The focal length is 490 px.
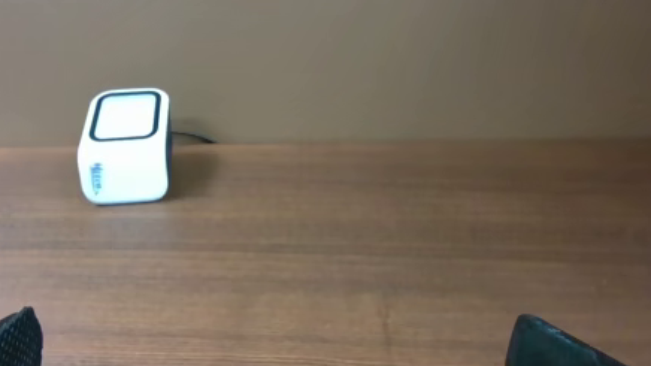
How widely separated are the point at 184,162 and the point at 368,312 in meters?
0.318

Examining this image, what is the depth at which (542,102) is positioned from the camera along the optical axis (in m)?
0.627

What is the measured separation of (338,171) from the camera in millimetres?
566

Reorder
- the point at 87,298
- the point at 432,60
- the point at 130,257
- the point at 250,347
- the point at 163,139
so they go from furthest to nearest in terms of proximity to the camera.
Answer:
the point at 432,60
the point at 163,139
the point at 130,257
the point at 87,298
the point at 250,347

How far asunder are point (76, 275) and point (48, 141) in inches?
12.27

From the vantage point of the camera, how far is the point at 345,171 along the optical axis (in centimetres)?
56.6

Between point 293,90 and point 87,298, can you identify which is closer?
point 87,298

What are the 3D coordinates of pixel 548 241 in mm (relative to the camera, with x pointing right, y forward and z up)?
(196, 454, -51)

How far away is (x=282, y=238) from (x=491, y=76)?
342mm

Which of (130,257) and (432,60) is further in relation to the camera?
(432,60)

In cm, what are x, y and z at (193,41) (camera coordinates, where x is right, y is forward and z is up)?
(-15.9, 56.3, 17.1)

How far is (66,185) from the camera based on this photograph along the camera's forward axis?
52.1cm

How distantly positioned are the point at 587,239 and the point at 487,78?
0.774ft

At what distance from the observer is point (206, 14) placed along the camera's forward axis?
1.803 feet

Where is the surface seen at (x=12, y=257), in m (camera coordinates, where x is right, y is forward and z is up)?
(-0.279, 0.407, -0.067)

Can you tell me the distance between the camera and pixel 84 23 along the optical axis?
0.545 metres

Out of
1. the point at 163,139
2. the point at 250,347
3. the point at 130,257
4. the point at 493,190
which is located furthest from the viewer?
the point at 493,190

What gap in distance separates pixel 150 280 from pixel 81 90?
32.6 centimetres

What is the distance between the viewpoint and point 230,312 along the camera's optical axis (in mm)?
360

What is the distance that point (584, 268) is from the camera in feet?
1.381

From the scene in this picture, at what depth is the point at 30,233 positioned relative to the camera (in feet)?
1.436

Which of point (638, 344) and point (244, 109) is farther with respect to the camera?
point (244, 109)

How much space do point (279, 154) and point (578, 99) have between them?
14.83 inches
